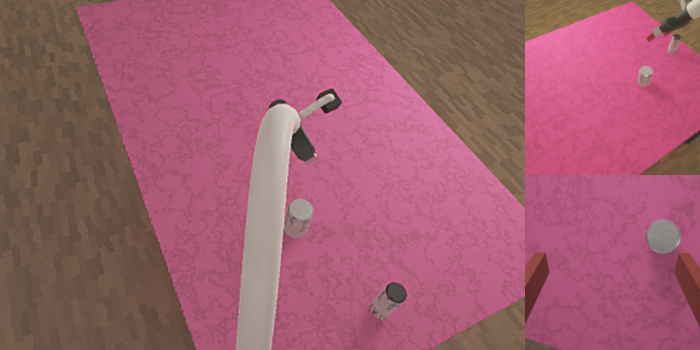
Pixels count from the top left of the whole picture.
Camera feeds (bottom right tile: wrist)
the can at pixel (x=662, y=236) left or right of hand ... Right
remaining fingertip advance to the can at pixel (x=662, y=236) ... 0.237 m
